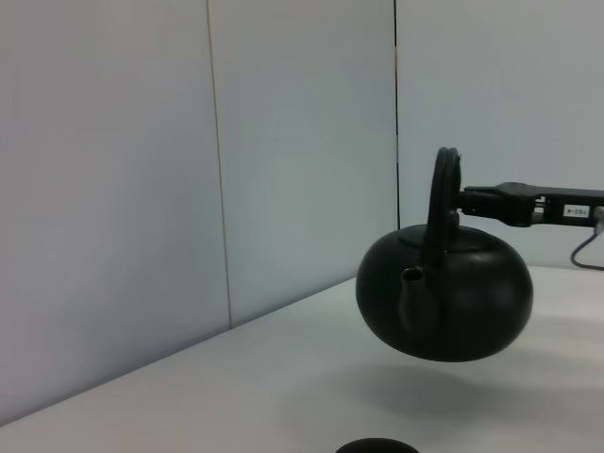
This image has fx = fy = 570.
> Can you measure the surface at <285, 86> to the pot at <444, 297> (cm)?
40.5 cm.
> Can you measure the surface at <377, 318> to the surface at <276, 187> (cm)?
32.7 cm.
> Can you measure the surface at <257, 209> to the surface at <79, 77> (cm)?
25.4 cm.
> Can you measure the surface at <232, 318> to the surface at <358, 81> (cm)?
38.8 cm.
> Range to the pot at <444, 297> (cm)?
37.1 cm.
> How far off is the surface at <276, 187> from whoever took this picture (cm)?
70.0 cm.
